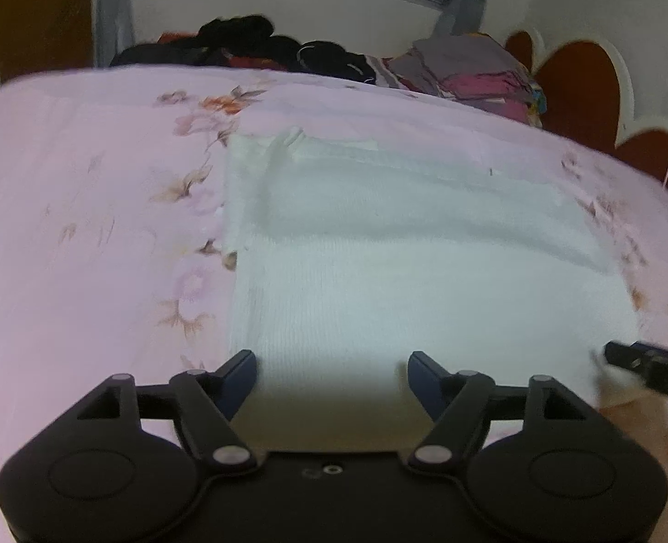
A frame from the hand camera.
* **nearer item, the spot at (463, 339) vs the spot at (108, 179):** spot at (463, 339)
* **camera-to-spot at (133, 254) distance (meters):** 0.199
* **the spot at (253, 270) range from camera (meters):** 0.209
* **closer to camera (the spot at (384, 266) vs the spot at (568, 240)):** spot at (384, 266)
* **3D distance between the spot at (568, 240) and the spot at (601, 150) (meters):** 1.195
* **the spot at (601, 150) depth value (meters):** 1.023
